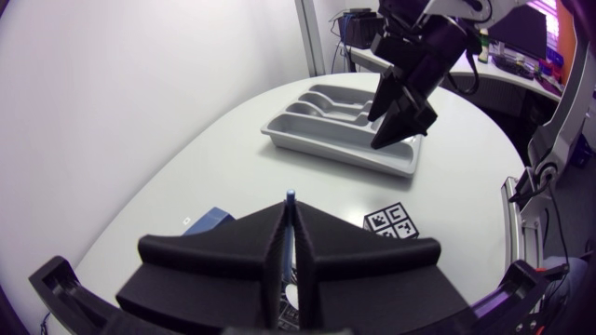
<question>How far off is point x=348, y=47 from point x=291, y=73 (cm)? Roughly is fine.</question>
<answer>Approximately 44 cm.</answer>
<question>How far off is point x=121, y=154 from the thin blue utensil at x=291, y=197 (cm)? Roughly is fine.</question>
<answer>Approximately 61 cm.</answer>
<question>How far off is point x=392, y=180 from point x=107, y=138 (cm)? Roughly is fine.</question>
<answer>Approximately 71 cm.</answer>
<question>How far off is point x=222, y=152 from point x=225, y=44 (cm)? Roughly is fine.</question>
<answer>Approximately 45 cm.</answer>
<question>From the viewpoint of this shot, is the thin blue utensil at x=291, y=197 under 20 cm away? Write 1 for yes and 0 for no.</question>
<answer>1</answer>
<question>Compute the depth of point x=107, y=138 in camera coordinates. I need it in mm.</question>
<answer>It's about 426 mm away.</answer>
